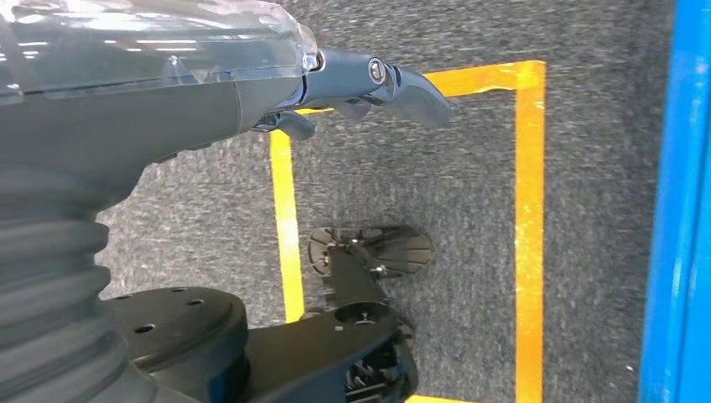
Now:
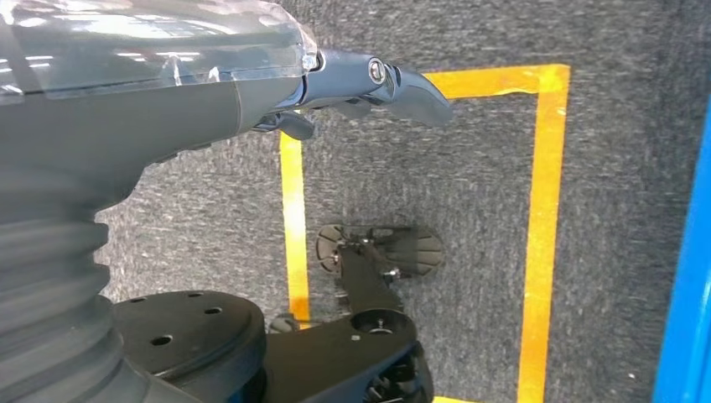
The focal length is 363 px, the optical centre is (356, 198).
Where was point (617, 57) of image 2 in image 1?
[590, 50]
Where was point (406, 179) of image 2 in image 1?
[393, 179]
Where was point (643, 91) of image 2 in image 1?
[618, 81]
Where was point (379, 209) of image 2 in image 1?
[368, 210]
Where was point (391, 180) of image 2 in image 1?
[379, 180]
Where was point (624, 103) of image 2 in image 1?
[600, 95]
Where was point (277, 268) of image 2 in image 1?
[272, 273]
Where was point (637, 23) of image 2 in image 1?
[607, 16]
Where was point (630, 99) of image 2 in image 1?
[605, 90]
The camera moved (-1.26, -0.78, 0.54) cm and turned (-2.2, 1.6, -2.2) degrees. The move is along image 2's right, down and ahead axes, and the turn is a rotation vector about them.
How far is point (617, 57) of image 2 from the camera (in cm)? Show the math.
Match in image 1: (590, 50)
Lens distortion: small
Without the rotation = (590, 50) rotated by (2.2, -1.6, 2.2) degrees = (585, 45)
Disparity in x = 585 − 617 = -32 px
Pixels from centre = 585 − 356 = 229 px
Depth = (focal length × move right − pixels from centre × move ahead) / disparity = (363 × (-1.26) − 229 × 0.54) / (-32) = (-457.38 − 123.66) / (-32) = -581.04 / (-32) = 18.2 cm
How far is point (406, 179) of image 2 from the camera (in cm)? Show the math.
Match in image 1: (393, 179)
Lens distortion: small
Without the rotation = (393, 179) rotated by (2.2, -1.6, 2.2) degrees = (384, 166)
Disparity in x = 384 − 406 = -22 px
Pixels from centre = 384 − 356 = 28 px
Depth = (focal length × move right − pixels from centre × move ahead) / disparity = (363 × (-1.26) − 28 × 0.54) / (-22) = (-457.38 − 15.12) / (-22) = -472.5 / (-22) = 21.5 cm
